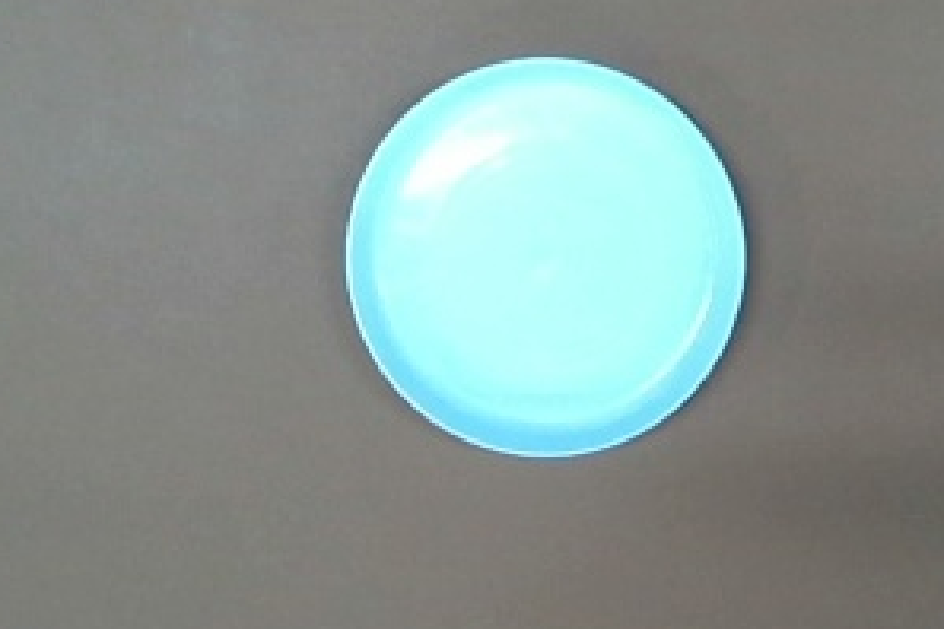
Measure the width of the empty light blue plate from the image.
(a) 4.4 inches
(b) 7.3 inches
b
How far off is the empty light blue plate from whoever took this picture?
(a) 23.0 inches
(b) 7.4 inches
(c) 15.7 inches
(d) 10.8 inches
a
